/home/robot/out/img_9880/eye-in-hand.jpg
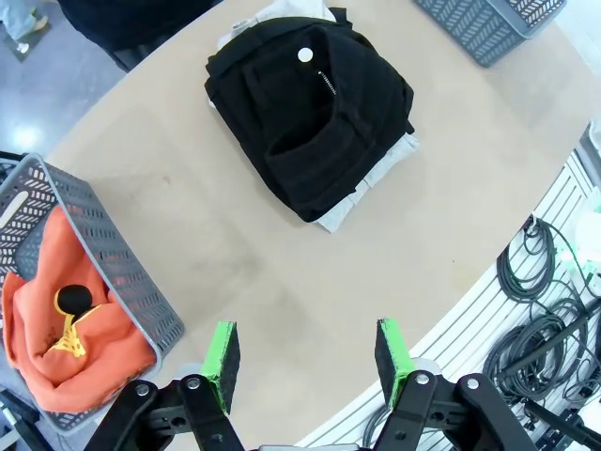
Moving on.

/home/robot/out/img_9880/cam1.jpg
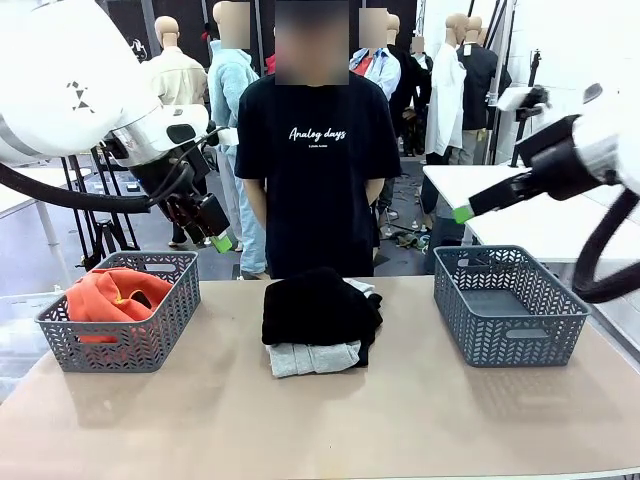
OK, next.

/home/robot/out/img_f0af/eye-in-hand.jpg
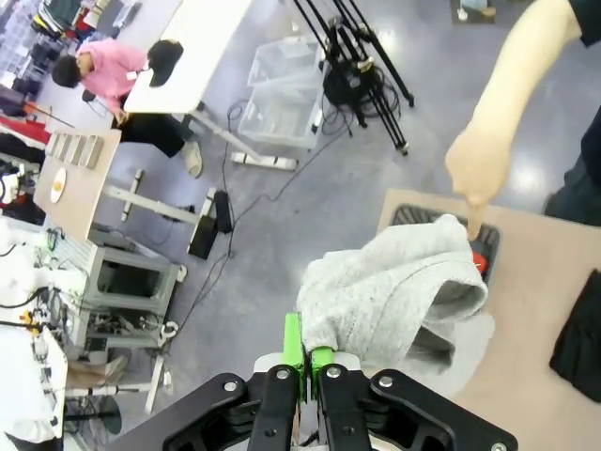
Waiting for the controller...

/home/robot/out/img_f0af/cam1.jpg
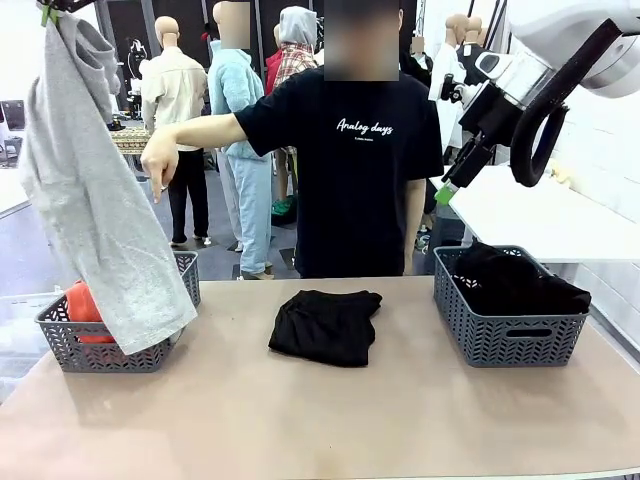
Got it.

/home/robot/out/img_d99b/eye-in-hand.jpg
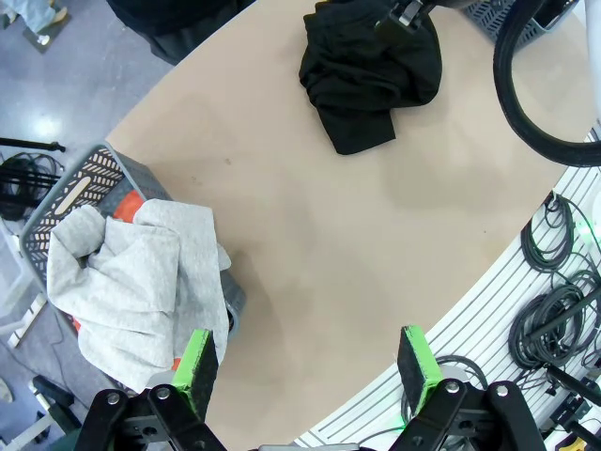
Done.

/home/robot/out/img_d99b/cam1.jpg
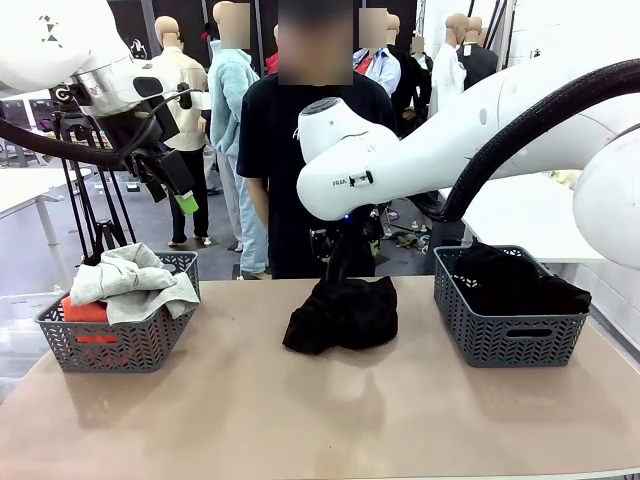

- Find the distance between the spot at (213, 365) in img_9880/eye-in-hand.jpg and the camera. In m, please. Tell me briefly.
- It's roughly 0.11m from the lens.
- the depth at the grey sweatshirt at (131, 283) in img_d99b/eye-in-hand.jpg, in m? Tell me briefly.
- About 0.33m.
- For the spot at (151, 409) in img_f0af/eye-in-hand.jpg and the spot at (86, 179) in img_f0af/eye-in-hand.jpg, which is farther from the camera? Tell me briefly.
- The more distant is the spot at (151, 409) in img_f0af/eye-in-hand.jpg.
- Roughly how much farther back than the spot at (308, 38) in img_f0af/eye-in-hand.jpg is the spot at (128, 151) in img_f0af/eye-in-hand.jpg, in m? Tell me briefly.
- 0.96m, approximately.
